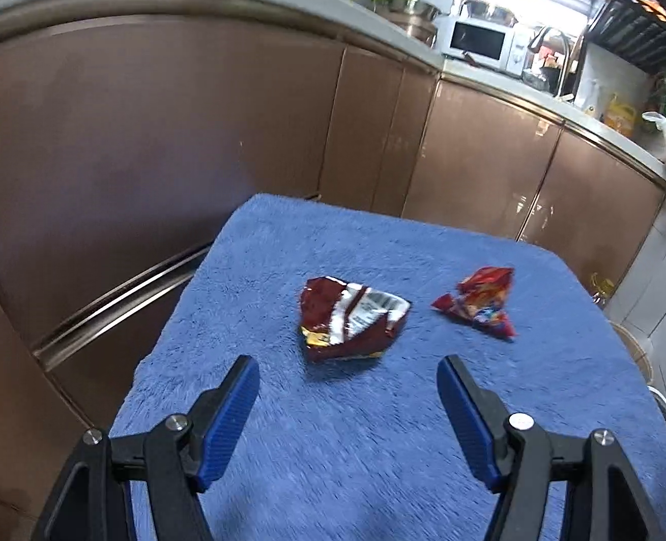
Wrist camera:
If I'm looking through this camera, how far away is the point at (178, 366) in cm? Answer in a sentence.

From the look of it, the point at (178, 366) is 22 cm from the camera.

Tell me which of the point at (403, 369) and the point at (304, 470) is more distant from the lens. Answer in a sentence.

Between the point at (403, 369) and the point at (304, 470), the more distant from the lens is the point at (403, 369).

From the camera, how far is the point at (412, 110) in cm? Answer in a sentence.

The image puts the point at (412, 110) at a depth of 84 cm.

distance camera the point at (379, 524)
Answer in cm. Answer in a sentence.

The camera is separated from the point at (379, 524) by 15 cm.

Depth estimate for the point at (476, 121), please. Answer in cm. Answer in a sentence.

The estimated depth of the point at (476, 121) from the camera is 88 cm.

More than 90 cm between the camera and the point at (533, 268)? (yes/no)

no

